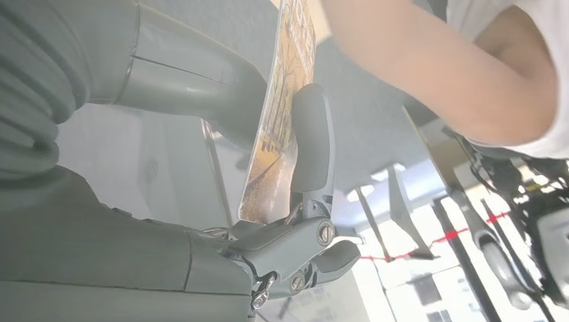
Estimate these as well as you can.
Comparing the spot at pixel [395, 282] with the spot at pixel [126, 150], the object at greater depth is the spot at pixel [395, 282].
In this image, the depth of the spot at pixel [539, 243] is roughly 1.37 m.
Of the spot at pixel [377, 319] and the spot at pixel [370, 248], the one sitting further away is the spot at pixel [370, 248].
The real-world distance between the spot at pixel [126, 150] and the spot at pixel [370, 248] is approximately 3.94 m.
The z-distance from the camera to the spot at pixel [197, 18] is 1.24 m.
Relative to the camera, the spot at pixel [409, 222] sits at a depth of 3.05 m.
